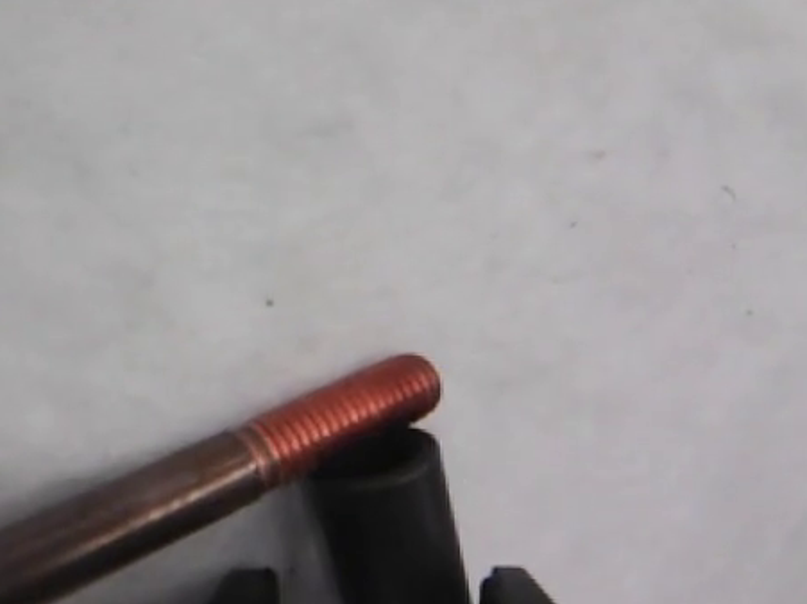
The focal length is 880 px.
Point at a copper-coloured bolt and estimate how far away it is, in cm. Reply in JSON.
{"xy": [115, 524], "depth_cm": 10.1}
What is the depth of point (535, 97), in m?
0.130
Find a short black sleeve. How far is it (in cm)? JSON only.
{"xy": [396, 560], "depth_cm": 11.5}
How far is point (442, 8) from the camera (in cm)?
12.0
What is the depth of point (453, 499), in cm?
14.0
